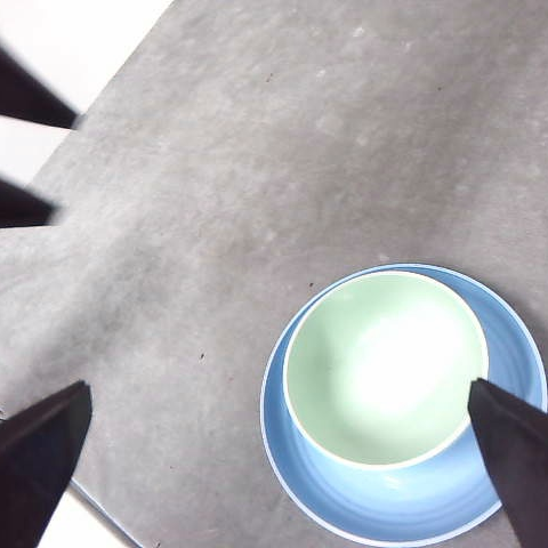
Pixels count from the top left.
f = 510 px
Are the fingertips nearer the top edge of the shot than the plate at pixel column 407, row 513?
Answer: Yes.
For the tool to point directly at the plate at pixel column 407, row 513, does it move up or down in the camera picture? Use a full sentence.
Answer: In the gripper's camera frame, the direction toward the plate at pixel column 407, row 513 is down.
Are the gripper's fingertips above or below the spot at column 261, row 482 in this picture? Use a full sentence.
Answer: In the picture, the gripper's fingertips are above the spot at column 261, row 482.
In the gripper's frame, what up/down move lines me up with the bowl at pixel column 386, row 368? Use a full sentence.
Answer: For the arm to point straight at the bowl at pixel column 386, row 368, its up/down shift in the gripper's own frame is 13.6 centimetres down.
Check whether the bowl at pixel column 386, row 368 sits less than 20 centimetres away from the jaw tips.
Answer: No
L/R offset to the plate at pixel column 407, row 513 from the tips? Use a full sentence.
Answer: The side offset from the fingertips to the plate at pixel column 407, row 513 works out to 8.1 centimetres right.
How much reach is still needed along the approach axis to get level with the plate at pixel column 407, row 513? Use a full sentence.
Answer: In the pointing direction, the distance still to close between the jaws and the plate at pixel column 407, row 513 is 14.8 centimetres.
